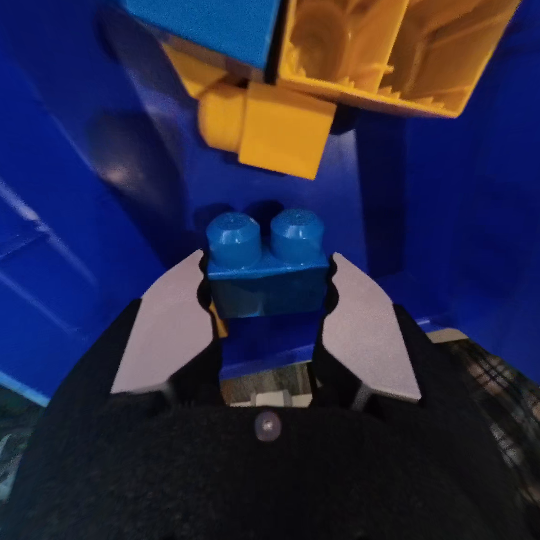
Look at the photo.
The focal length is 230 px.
<question>Checking: how far is the surface at [11, 221] from my camera right now?</question>
<answer>roughly 95 millimeters</answer>
<question>Please give distance of the surface at [42, 8] from the surface at [244, 324].</question>
<answer>roughly 207 millimeters</answer>
<question>I'd like the distance from the camera to the surface at [42, 8].</question>
<answer>roughly 100 millimeters</answer>
